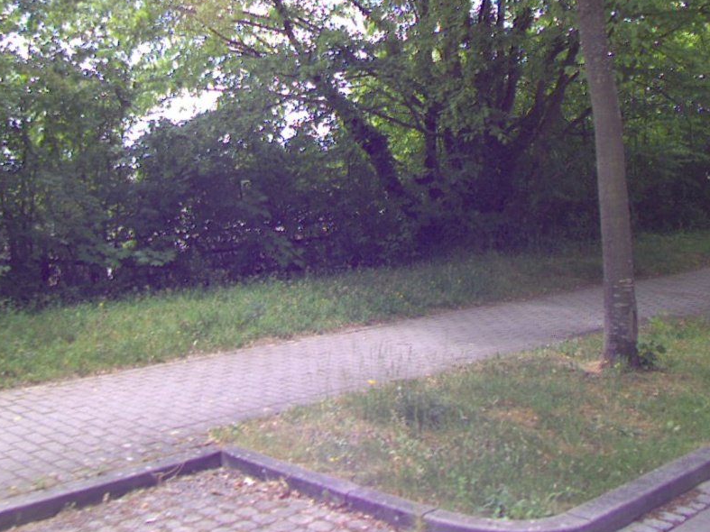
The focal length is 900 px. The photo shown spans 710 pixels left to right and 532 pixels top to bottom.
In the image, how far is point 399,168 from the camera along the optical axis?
596 inches

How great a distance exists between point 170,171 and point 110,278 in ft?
6.32

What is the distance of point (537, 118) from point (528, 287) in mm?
4502

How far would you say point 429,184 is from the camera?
46.4 feet

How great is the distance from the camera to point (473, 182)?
1454cm

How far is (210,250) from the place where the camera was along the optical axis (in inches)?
498

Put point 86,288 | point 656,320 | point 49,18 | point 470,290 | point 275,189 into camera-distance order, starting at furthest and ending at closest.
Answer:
point 275,189, point 49,18, point 86,288, point 470,290, point 656,320

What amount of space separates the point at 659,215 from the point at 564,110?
266 cm

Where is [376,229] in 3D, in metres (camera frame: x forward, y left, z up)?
(13.76, -0.30, 0.54)

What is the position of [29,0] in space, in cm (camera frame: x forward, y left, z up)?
(1038, 401, 314)

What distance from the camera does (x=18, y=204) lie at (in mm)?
10959

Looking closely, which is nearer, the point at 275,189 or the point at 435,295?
the point at 435,295

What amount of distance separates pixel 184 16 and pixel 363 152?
4135 mm

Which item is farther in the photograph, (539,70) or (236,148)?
(236,148)

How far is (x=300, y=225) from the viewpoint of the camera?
13858mm

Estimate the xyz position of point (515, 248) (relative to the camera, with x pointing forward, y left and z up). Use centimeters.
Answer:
(1388, -232, 28)

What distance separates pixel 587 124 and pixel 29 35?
38.1 ft

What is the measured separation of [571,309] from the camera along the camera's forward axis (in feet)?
30.8

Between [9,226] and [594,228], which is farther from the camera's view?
[594,228]

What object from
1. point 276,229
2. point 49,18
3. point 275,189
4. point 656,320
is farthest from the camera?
point 276,229

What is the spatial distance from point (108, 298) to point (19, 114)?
2727 millimetres

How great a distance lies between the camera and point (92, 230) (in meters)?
10.9

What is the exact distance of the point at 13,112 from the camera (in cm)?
1023
